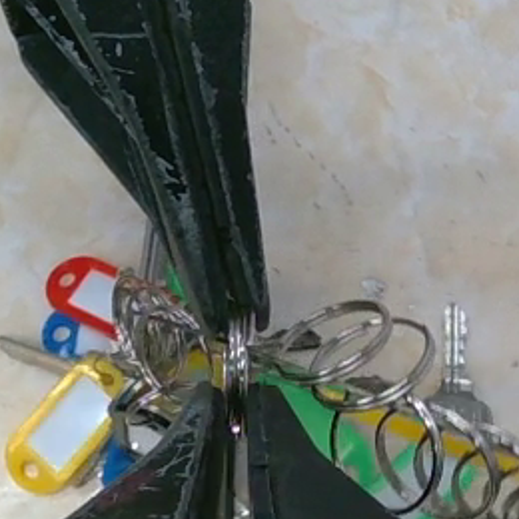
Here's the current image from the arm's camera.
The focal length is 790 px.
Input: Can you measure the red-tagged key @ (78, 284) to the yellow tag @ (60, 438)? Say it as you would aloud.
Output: five centimetres
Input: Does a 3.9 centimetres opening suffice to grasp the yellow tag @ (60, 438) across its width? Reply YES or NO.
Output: YES
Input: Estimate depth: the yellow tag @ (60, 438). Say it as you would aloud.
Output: twenty-three centimetres
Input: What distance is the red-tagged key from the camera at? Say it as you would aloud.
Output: twenty-six centimetres
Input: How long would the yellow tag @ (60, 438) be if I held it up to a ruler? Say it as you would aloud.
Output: five centimetres
